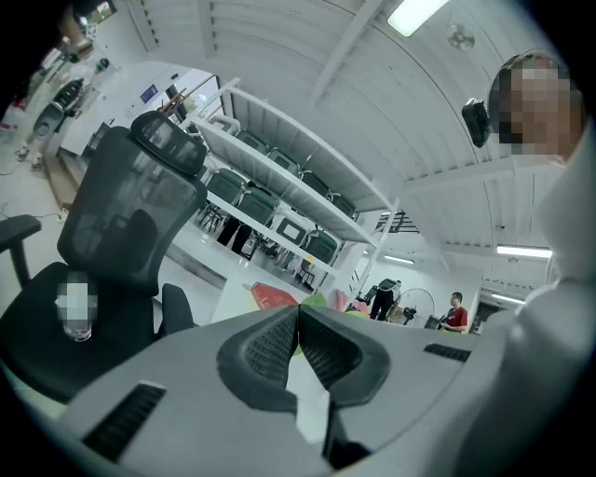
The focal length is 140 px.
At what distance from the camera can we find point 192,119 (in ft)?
2.506

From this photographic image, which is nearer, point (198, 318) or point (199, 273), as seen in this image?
point (198, 318)

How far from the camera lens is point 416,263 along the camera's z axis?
153.57 inches

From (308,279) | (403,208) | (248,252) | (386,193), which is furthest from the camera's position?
(308,279)

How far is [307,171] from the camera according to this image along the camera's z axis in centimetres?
117.2

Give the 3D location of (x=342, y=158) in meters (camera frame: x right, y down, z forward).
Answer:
(0.390, -0.659, 1.124)

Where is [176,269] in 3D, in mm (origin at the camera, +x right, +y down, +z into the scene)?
(-1362, 404, 1275)

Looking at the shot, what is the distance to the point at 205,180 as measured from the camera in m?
0.998

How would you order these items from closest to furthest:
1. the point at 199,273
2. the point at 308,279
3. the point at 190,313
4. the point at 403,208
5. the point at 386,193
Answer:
the point at 190,313 → the point at 199,273 → the point at 386,193 → the point at 403,208 → the point at 308,279

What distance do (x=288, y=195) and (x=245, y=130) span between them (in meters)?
0.721

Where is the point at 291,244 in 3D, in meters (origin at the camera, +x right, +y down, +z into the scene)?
(-0.043, 0.078, 1.021)

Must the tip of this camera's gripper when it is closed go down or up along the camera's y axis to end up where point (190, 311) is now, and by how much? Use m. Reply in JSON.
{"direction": "down", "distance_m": 0.192}

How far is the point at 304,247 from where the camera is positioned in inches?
49.18

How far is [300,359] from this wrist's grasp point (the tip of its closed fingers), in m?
0.312

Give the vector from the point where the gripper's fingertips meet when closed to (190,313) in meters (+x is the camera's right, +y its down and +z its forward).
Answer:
(-0.339, 0.193, 0.230)

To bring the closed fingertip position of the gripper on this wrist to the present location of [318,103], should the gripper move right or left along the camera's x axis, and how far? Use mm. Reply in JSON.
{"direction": "right", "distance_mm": 297}

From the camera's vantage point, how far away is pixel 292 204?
1.635 meters

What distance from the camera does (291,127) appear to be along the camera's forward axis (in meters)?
1.072

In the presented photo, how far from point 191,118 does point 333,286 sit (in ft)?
7.195

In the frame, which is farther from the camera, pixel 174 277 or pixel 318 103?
pixel 318 103

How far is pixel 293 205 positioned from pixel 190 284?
4.768ft

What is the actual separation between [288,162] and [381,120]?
148.6 cm

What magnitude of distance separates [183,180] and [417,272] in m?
5.675

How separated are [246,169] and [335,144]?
5.682 feet

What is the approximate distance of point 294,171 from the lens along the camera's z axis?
1.144 metres

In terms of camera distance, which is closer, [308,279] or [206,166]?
[206,166]

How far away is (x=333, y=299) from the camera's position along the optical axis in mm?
1606
